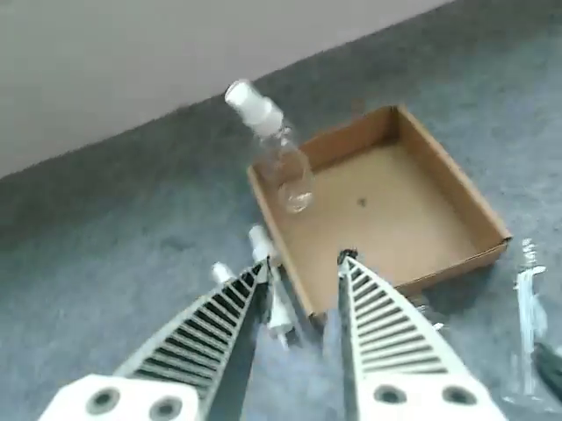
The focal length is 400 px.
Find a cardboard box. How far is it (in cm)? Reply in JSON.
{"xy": [395, 201], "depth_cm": 35.0}
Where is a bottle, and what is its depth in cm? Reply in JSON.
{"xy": [284, 166], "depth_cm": 32.2}
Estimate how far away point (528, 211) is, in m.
0.319
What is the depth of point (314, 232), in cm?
35.1
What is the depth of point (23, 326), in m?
0.371
